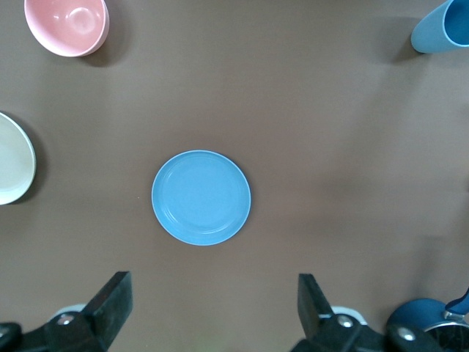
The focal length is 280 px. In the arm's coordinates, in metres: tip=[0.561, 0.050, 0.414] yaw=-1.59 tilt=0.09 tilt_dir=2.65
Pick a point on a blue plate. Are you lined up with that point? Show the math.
Blue plate: at (202, 198)
Spot straight below the gripper: (237, 167)
Error right in the image ≈ -0.072 m
Error up in the image ≈ -0.064 m
Image right, in the arm's axes = (cos(yaw), sin(yaw)) = (cos(-1.59), sin(-1.59)) = (-0.019, -1.000)
Image up, in the arm's axes = (-sin(yaw), cos(yaw)) = (1.000, -0.019)
Move = error right * image right + error up * image up = -0.072 * (-0.019, -1.000) + (-0.064) * (1.000, -0.019) = (-0.063, 0.073) m
New position = tip + move = (0.561, 0.050) + (-0.063, 0.073) = (0.498, 0.123) m
Length of the move = sqrt((-0.063)^2 + 0.073^2) = 0.096 m
Lined up (within 0.02 m)? 0.096 >= 0.02, so no
